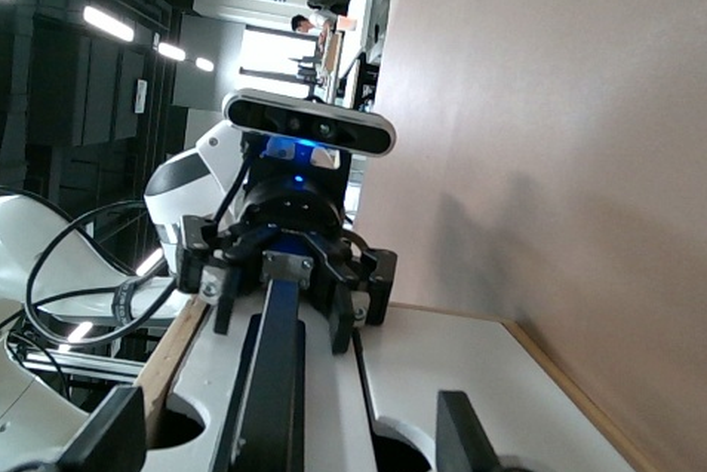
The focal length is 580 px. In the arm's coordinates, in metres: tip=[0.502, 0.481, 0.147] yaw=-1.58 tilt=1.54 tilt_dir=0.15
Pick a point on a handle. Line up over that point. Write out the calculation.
Handle: pixel (276, 405)
Spot straight below the gripper: (293, 407)
Offset right in the picture ≈ 0.002 m
Offset up in the picture ≈ -0.003 m
Picture right, in the arm's axes = (cos(yaw), sin(yaw)) = (cos(-1.58), sin(-1.58)) = (-0.009, -1.000)
Picture up, in the arm's axes = (-sin(yaw), cos(yaw)) = (1.000, -0.009)
Move = offset right × picture right + offset up × picture up = 0.002 × (-0.009, -1.000) + (-0.003) × (1.000, -0.009) = (-0.003, -0.002) m
New position = tip + move = (0.502, 0.481) + (-0.003, -0.002) = (0.499, 0.479) m
Length of the move = √((-0.003)² + (-0.002)²) = 0.004 m
Lined up before moving (within 0.02 m)? 0.004 < 0.02, so yes
